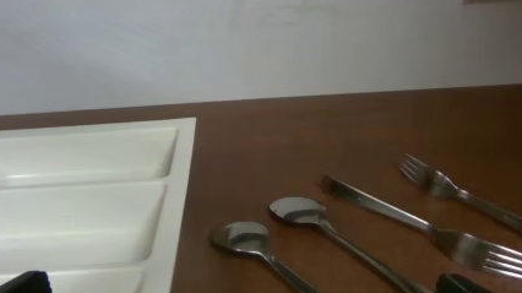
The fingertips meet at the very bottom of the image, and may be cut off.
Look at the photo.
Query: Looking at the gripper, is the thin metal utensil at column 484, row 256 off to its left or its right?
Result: right
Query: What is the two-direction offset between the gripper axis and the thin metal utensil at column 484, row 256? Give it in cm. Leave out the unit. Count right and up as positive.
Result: (19.6, -14.0)
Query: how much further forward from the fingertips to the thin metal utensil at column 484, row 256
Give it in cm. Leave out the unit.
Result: 17.9
